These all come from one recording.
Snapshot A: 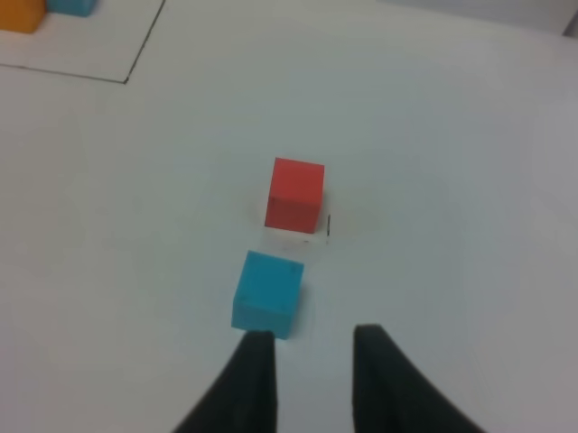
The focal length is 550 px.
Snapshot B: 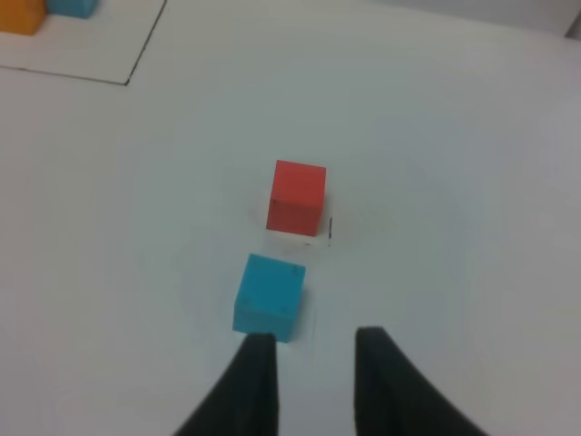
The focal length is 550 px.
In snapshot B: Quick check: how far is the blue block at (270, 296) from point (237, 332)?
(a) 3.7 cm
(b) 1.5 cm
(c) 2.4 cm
(a) 3.7 cm
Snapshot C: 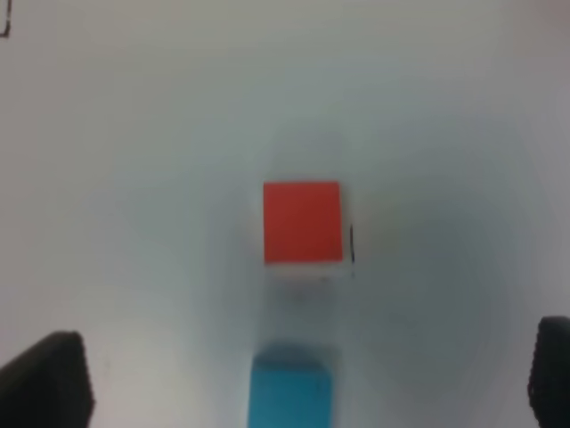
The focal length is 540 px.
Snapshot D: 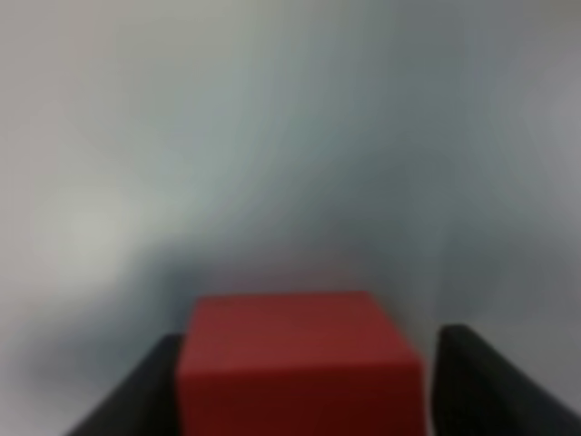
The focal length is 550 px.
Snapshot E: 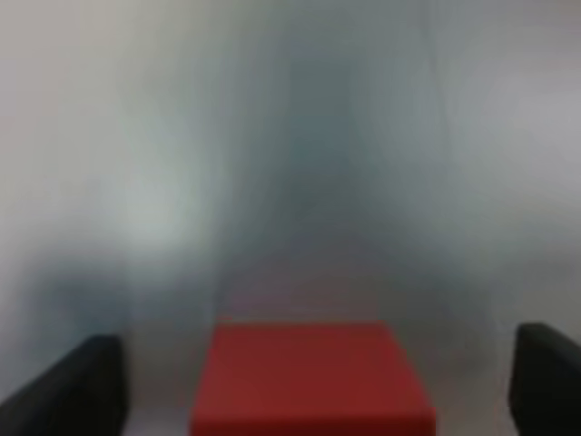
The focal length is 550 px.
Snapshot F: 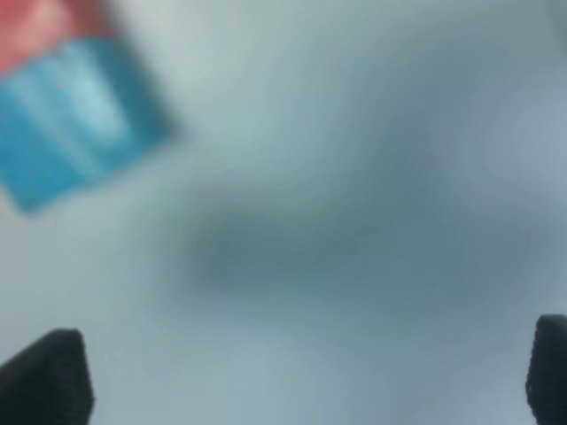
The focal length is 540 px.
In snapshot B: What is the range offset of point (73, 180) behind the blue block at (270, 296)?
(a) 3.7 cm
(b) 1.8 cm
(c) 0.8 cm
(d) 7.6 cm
(d) 7.6 cm
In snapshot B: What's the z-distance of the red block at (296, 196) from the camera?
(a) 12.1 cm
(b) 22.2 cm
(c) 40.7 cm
(c) 40.7 cm
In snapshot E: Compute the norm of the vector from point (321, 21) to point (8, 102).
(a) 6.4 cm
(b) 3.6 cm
(a) 6.4 cm
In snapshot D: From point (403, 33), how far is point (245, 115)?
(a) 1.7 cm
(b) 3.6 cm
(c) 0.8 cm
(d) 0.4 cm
(b) 3.6 cm
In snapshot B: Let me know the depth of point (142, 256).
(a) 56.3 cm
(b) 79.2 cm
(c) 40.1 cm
(c) 40.1 cm
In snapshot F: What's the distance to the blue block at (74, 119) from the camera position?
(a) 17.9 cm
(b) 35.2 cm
(a) 17.9 cm
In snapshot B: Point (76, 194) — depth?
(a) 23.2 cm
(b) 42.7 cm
(b) 42.7 cm
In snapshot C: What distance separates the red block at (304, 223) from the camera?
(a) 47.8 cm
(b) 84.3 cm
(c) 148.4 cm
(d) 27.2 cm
(d) 27.2 cm
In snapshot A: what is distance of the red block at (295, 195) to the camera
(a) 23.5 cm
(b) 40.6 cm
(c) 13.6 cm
(b) 40.6 cm
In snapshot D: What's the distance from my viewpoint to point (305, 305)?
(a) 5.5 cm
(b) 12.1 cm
(b) 12.1 cm
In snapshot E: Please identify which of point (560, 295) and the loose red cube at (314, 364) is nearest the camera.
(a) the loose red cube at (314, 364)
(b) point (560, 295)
(a) the loose red cube at (314, 364)
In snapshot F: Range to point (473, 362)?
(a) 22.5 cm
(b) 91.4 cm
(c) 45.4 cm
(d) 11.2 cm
(a) 22.5 cm
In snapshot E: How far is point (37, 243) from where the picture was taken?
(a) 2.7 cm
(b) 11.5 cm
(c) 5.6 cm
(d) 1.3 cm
(b) 11.5 cm
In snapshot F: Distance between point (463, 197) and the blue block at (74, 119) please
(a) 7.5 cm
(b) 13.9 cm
(b) 13.9 cm
